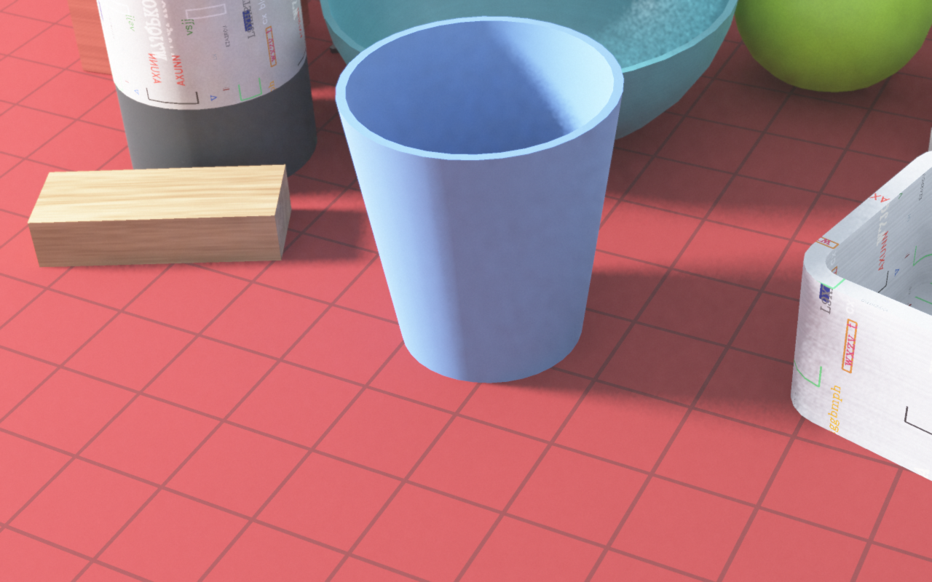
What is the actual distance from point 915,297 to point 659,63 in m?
0.122

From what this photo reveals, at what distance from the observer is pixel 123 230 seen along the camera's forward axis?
1.874 ft

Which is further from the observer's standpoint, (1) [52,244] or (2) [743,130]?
(2) [743,130]

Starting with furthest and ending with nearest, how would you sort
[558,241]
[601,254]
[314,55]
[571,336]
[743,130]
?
[314,55] > [743,130] > [601,254] > [571,336] > [558,241]

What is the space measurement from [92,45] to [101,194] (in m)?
0.133

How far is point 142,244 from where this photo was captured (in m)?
0.575

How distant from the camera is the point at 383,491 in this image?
0.478 metres

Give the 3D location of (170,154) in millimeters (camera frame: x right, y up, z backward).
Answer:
(-114, 52, -605)

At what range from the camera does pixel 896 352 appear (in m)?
0.454

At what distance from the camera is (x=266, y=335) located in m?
0.543

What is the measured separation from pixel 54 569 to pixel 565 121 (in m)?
0.215

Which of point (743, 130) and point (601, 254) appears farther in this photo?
point (743, 130)

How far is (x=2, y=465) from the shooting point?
0.496 meters

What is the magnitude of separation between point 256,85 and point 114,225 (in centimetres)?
7.6

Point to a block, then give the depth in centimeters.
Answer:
(162,216), 56.9 centimeters

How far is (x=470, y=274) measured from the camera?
0.481 metres

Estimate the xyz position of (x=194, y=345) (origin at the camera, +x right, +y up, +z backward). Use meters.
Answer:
(-0.093, -0.019, -0.540)

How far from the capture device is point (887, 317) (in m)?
0.451
